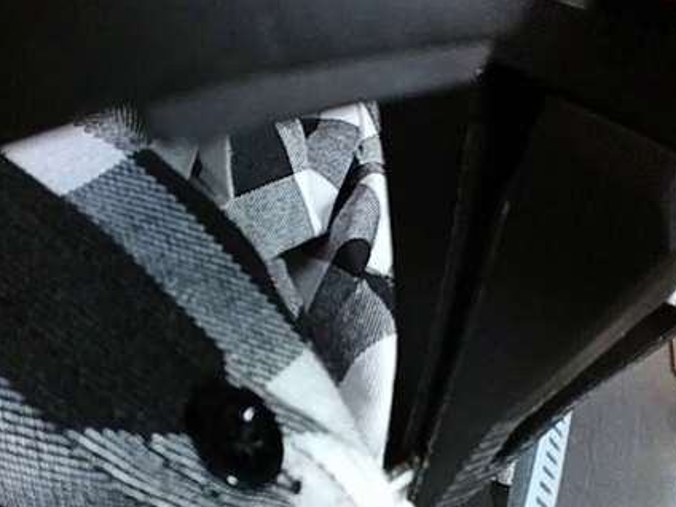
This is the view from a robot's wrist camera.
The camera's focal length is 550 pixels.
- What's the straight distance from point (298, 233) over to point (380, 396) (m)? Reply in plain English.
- ~0.074m
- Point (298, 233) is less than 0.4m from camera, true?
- yep
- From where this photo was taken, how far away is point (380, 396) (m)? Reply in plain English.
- Somewhere near 0.133m.
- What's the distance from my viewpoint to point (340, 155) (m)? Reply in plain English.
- Close to 0.229m.
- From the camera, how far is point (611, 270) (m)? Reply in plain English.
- 0.050m, roughly.
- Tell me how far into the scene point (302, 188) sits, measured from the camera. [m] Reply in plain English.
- Close to 0.189m.
